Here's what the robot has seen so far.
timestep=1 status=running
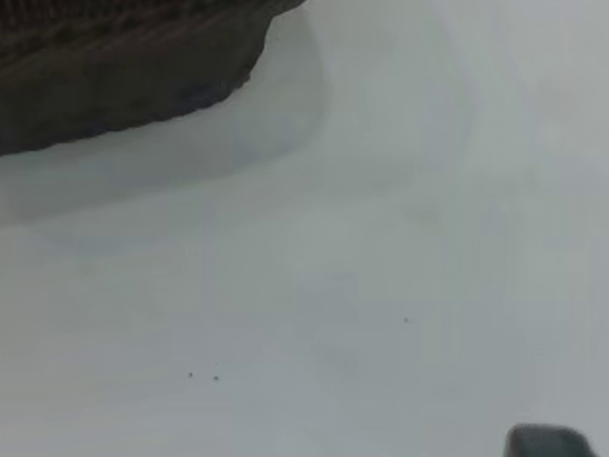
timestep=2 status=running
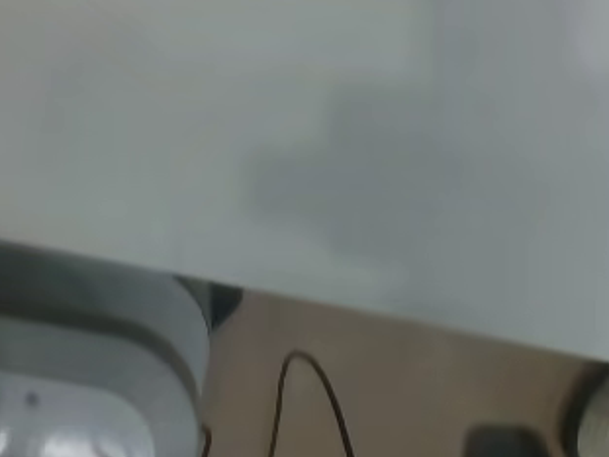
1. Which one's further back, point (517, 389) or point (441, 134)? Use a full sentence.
Of point (517, 389) and point (441, 134), the one sitting further away is point (517, 389).
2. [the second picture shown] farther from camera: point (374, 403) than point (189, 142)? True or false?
true
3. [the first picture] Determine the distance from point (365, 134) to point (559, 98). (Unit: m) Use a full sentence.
The vector from point (365, 134) to point (559, 98) has a length of 0.089 m.
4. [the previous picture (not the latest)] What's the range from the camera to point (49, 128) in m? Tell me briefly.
Along the camera's viewing axis, point (49, 128) is 0.479 m out.
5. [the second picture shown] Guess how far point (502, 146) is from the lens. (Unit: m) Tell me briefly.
Point (502, 146) sits 0.400 m from the camera.
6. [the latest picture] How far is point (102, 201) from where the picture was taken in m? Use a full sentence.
As far as I can tell, point (102, 201) is 0.401 m from the camera.
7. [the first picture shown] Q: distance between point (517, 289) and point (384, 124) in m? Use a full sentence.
A string stretched from point (517, 289) to point (384, 124) would measure 0.094 m.
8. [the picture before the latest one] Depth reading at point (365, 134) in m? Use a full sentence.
The distance from the camera to point (365, 134) comes out to 0.515 m.
